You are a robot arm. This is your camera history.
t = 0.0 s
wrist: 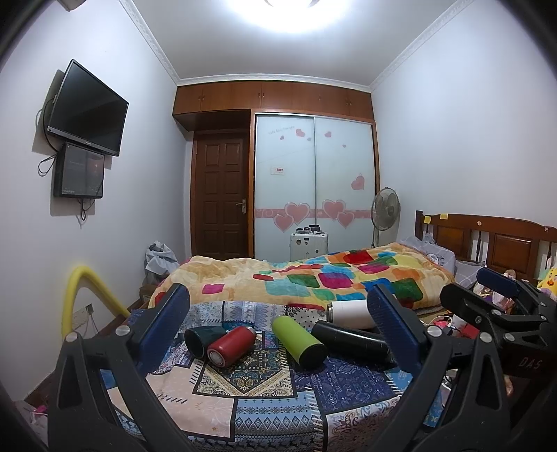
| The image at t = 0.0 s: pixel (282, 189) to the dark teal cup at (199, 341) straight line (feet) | 7 |
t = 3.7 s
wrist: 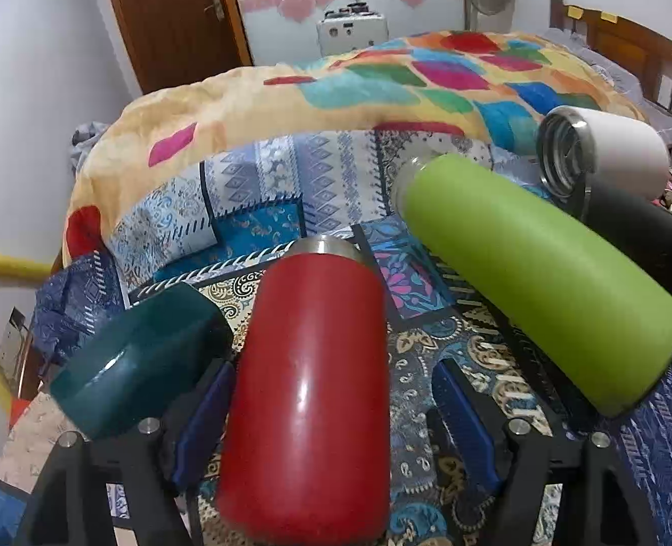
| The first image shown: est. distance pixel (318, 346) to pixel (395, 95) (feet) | 8 |
